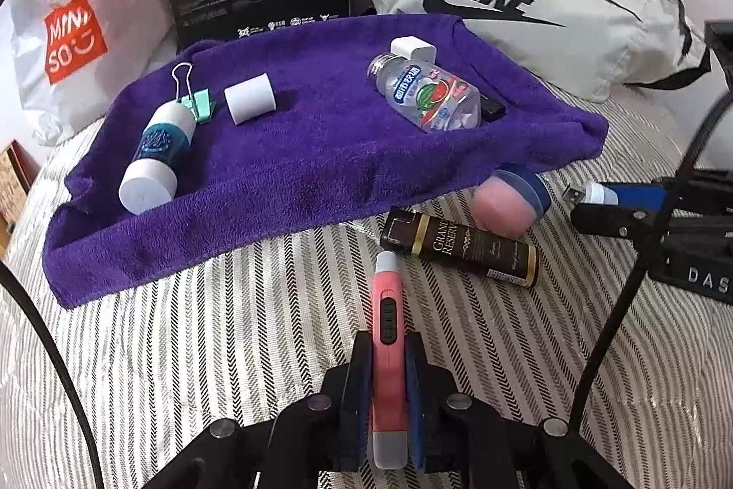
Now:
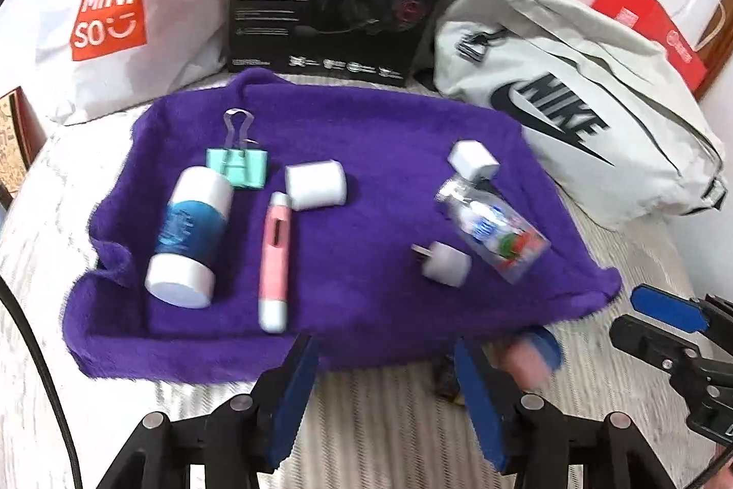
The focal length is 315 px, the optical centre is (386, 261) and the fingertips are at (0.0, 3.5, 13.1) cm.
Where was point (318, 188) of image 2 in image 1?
[251, 99]
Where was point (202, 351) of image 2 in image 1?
[157, 218]
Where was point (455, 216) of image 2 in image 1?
[382, 87]
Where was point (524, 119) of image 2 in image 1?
[462, 13]
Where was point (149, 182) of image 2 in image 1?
[119, 141]
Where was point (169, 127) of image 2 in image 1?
[135, 102]
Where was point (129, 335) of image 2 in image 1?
[89, 234]
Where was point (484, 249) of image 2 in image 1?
[406, 108]
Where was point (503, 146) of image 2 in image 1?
[443, 38]
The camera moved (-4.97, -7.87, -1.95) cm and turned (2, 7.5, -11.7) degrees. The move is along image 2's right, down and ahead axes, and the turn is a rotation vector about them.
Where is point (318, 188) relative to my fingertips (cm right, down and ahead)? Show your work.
Match in image 1: (251, 99)
Lens distortion: too large to triangulate
Estimated depth ~ 18.4 cm
Right of the camera ~ -4.1 cm
Down from the camera ~ -4.4 cm
From the fingertips = (right, down, depth) - fingertips = (-4.1, -4.4, 18.4) - (0.0, 3.5, 13.1) = (-4.1, -7.9, 5.3) cm
Between the fingers? no
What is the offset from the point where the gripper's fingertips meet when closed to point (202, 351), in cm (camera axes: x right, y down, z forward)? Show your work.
Match in image 1: (157, 218)
Lens distortion: too large to triangulate
Estimated depth ~ 11.4 cm
Right of the camera ~ -7.9 cm
Down from the camera ~ 3.8 cm
From the fingertips = (right, down, depth) - fingertips = (-7.9, 3.8, 11.4) - (0.0, 3.5, 13.1) = (-7.9, 0.3, -1.7) cm
Between the fingers? no
